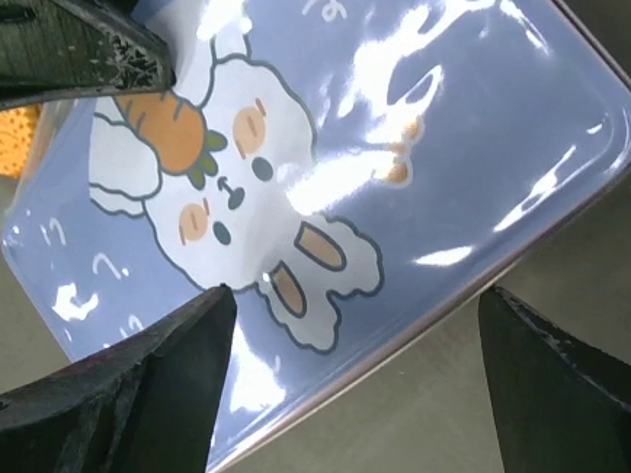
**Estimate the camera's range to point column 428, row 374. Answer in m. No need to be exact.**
0.20 metres

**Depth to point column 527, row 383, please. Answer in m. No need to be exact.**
0.10 metres

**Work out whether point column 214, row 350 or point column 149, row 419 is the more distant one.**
Point column 214, row 350

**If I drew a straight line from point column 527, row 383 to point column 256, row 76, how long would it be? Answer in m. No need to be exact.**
0.10 metres

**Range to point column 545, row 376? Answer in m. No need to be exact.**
0.09 metres

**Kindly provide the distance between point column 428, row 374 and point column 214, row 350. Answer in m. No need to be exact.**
0.09 metres

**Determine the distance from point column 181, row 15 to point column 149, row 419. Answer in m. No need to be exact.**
0.11 metres

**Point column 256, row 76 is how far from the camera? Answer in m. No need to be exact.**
0.14 metres

